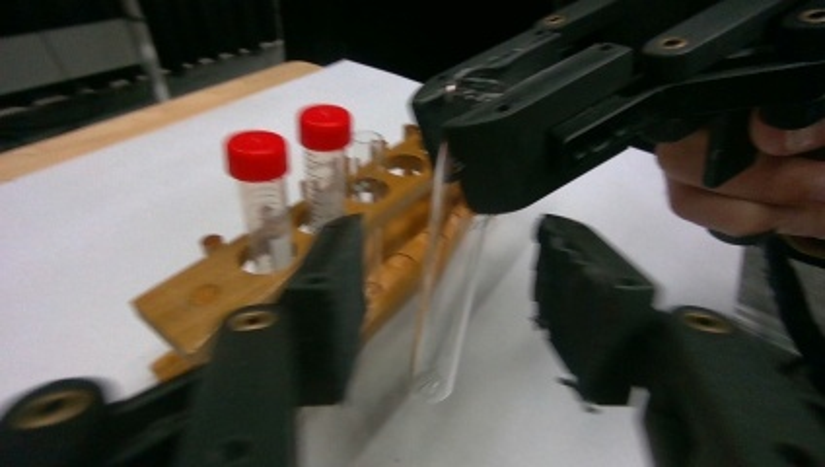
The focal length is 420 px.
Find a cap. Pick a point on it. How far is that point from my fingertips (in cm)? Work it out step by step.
Where the fingertips would meet: pixel (448, 262), depth ≈ 11.4 cm
Cap: pixel (255, 148), depth ≈ 13.9 cm
Ahead = object depth - fingertip depth = 13.9 - 11.4 = 2.5 cm
Right of the fingertips ≈ -6.1 cm
Down from the fingertips ≈ -3.6 cm
Distance = √(ahead² + right² + down²) = √(2.5² + (-6.1)² + (-3.6)²) = 7.5 cm
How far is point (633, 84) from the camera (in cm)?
9.3
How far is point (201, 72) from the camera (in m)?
2.119
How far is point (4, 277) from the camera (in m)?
0.259
